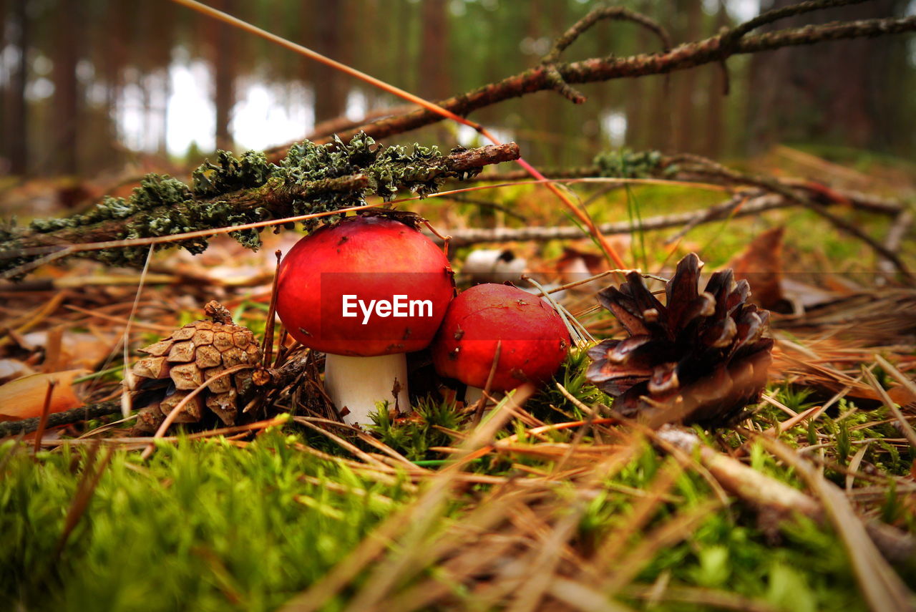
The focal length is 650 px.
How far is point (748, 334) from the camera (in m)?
0.17
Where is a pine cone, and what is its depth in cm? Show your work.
Location: (684, 348)
Opposite edges: (592, 359), (771, 339)
Apparent span = sqrt((771 - 592)**2 + (359 - 339)**2) = 180 px
Real span ~ 4.9 cm
Depth = focal length * real span / apparent span = 650 * 4.9 / 180 = 17.7 cm
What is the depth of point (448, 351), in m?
0.19
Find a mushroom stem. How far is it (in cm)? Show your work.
Location: (366, 384)
Opposite edges: (324, 385), (406, 383)
Apparent span = sqrt((406 - 324)**2 + (385 - 383)**2) = 82 px
Real span ~ 2.5 cm
Depth = focal length * real span / apparent span = 650 * 2.5 / 82 = 19.8 cm
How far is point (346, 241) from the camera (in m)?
0.18
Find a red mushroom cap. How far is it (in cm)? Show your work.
Location: (368, 280)
Opposite edges: (277, 293), (452, 282)
Apparent span = sqrt((452 - 277)**2 + (293 - 282)**2) = 175 px
Real span ~ 4.9 cm
Depth = focal length * real span / apparent span = 650 * 4.9 / 175 = 18.2 cm
